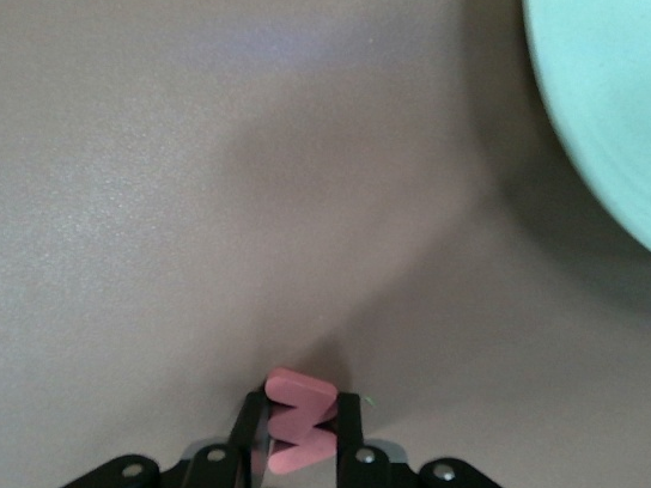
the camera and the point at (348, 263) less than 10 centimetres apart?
No.

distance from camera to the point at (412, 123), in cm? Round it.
About 14 centimetres.

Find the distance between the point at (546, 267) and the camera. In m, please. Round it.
Close to 0.15 metres.

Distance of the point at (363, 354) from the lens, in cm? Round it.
16 centimetres, roughly.

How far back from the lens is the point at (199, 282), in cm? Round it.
It's about 15 centimetres away.

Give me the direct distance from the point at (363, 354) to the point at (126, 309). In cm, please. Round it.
Somewhere around 8 centimetres.

